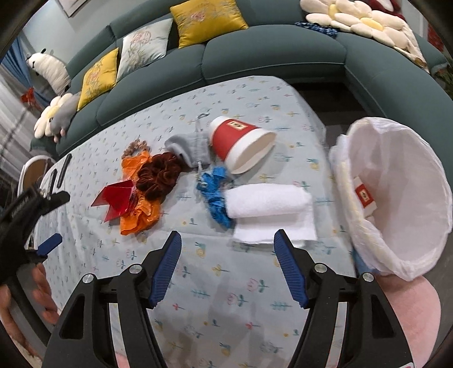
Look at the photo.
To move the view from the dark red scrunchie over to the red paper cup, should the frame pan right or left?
right
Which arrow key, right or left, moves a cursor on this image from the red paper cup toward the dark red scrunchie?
left
